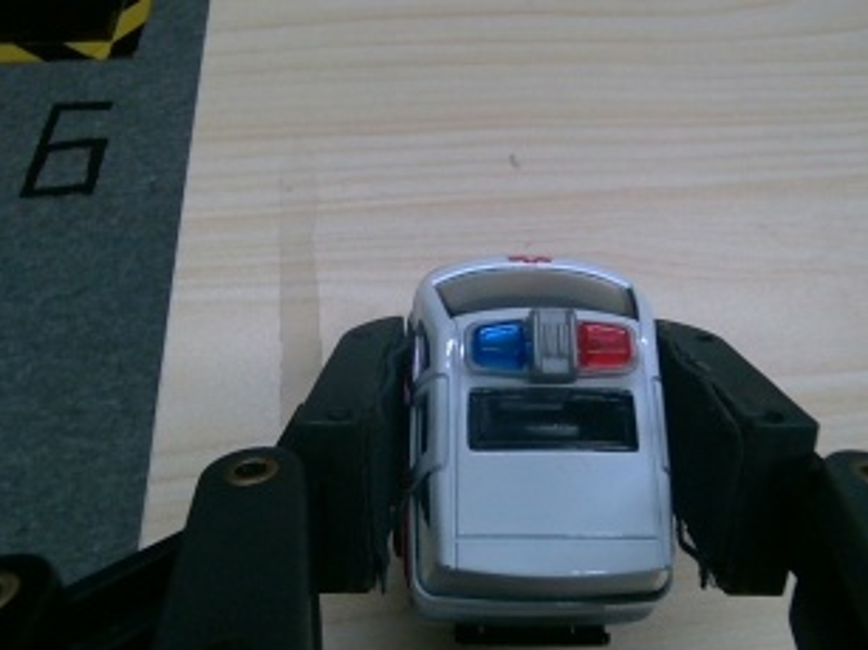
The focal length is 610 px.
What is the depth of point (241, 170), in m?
0.172
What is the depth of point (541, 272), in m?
0.098
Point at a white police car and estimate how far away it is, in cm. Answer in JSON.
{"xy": [538, 493], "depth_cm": 7.9}
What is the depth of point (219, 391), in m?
0.140
